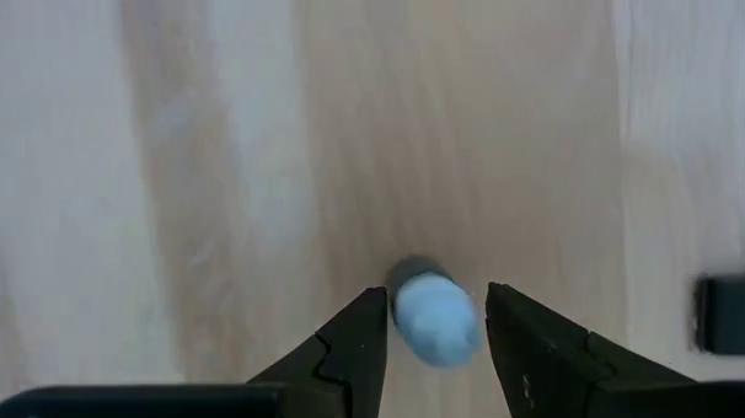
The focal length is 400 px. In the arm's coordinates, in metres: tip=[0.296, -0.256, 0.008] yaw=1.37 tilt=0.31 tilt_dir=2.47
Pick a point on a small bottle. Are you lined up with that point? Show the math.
Small bottle: pixel (433, 315)
Going straight down, the gripper lands at: (433, 294)
Error right in the image ≈ -0.004 m
Error up in the image ≈ -0.003 m
Image right, in the arm's axes = (cos(yaw), sin(yaw)) = (cos(1.37), sin(1.37)) = (0.199, 0.980)
Image up, in the arm's axes = (-sin(yaw), cos(yaw)) = (-0.980, 0.199)
Move = error right · image right + error up · image up = -0.004 · (0.199, 0.980) + (-0.003) · (-0.980, 0.199) = (0.002, -0.005) m
Target = tip + move = (0.296, -0.256) + (0.002, -0.005) = (0.298, -0.261) m
Distance to move = √(0.002² + (-0.005)²) = 0.005 m
Lined up (within 0.02 m)? 0.005 < 0.02, so yes
